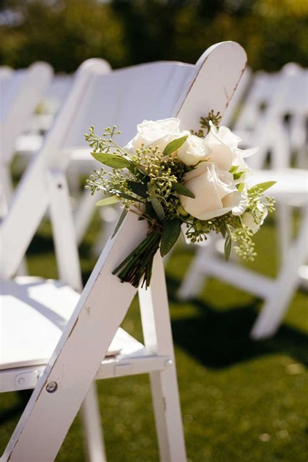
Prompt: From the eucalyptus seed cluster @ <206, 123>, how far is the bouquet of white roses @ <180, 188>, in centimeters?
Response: 12.6cm.

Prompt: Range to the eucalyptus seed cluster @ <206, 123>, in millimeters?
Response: 1224mm.

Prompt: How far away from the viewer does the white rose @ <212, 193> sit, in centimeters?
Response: 113.3cm.

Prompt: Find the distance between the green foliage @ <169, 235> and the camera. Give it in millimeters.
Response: 1160mm.

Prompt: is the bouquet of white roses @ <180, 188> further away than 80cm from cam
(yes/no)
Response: Yes.

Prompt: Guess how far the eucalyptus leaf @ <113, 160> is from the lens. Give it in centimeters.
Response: 116.7cm.

